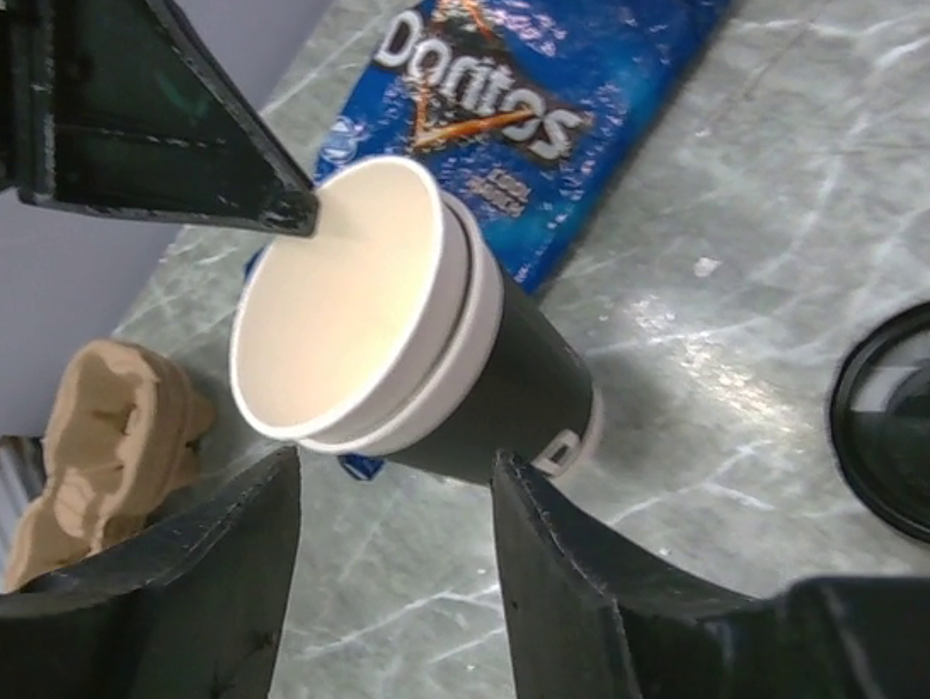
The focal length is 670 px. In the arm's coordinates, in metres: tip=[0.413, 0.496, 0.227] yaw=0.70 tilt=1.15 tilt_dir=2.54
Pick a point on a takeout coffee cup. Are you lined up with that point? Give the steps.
Takeout coffee cup: at (464, 346)
Going straight down, the gripper lands at: (636, 489)
Error right in the image ≈ 0.000 m
Error up in the image ≈ 0.033 m
Image right, in the arm's axes = (cos(yaw), sin(yaw)) = (cos(0.70), sin(0.70)) = (0.765, 0.644)
Image up, in the arm's axes = (-sin(yaw), cos(yaw)) = (-0.644, 0.765)
Move = error right × image right + error up × image up = 0.000 × (0.765, 0.644) + 0.033 × (-0.644, 0.765) = (-0.021, 0.025) m
Goal = tip + move = (0.413, 0.496) + (-0.021, 0.025) = (0.392, 0.521) m
Distance to move = √((-0.021)² + 0.025²) = 0.033 m
Lined up (within 0.02 m)? 0.033 ≥ 0.02, so no
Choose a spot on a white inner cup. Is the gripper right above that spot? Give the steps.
White inner cup: at (346, 319)
Going straight down, the gripper lands at: (636, 489)
Error right in the image ≈ -0.057 m
Error up in the image ≈ 0.055 m
Image right, in the arm's axes = (cos(yaw), sin(yaw)) = (cos(0.70), sin(0.70)) = (0.765, 0.644)
Image up, in the arm's axes = (-sin(yaw), cos(yaw)) = (-0.644, 0.765)
Move = error right × image right + error up × image up = -0.057 × (0.765, 0.644) + 0.055 × (-0.644, 0.765) = (-0.079, 0.005) m
Goal = tip + move = (0.413, 0.496) + (-0.079, 0.005) = (0.334, 0.501) m
Distance to move = √((-0.079)² + 0.005²) = 0.079 m
Lined up (within 0.02 m)? 0.079 ≥ 0.02, so no
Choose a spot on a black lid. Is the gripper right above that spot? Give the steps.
Black lid: at (891, 406)
Going straight down, the gripper lands at: (636, 489)
Error right in the image ≈ 0.105 m
Error up in the image ≈ 0.028 m
Image right, in the arm's axes = (cos(yaw), sin(yaw)) = (cos(0.70), sin(0.70)) = (0.765, 0.644)
Image up, in the arm's axes = (-sin(yaw), cos(yaw)) = (-0.644, 0.765)
Move = error right × image right + error up × image up = 0.105 × (0.765, 0.644) + 0.028 × (-0.644, 0.765) = (0.062, 0.089) m
Goal = tip + move = (0.413, 0.496) + (0.062, 0.089) = (0.475, 0.585) m
Distance to move = √(0.062² + 0.089²) = 0.108 m
Lined up (within 0.02 m)? 0.108 ≥ 0.02, so no
